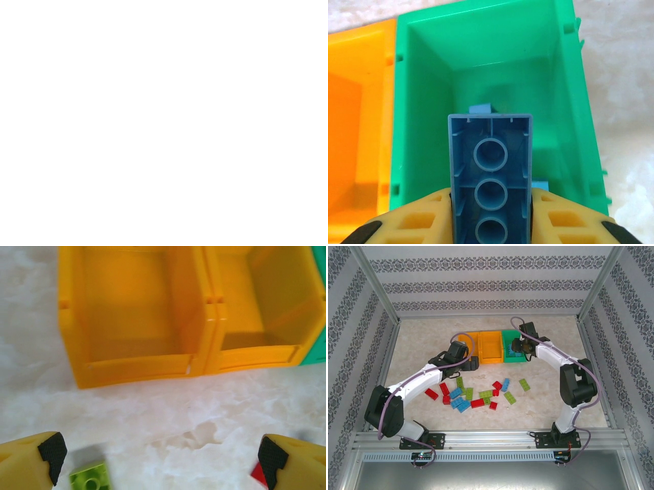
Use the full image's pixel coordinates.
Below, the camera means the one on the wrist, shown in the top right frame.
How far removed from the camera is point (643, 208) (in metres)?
0.16

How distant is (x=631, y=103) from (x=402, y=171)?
18.9cm

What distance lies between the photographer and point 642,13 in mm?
180

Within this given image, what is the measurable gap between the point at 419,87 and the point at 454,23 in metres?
0.05

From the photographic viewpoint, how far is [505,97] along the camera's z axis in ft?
0.64

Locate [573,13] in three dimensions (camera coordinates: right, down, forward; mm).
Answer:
(48, -65, 116)

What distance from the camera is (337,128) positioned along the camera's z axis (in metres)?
0.21

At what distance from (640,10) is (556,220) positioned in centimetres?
21.0

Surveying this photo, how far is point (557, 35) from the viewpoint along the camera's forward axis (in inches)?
5.01

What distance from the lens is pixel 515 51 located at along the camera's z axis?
0.18 meters

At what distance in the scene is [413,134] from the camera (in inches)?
5.41

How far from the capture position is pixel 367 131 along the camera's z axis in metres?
0.23

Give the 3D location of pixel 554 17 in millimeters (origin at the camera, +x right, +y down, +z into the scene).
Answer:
(41, -68, 127)

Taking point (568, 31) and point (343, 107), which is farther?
point (343, 107)

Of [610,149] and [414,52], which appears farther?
[610,149]

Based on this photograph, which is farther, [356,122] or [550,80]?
[356,122]

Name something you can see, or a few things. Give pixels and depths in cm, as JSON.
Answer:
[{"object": "blue lego", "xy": [491, 168], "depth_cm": 7.7}, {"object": "green bin", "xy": [430, 101], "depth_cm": 16.3}]

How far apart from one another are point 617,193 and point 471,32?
6.93 inches
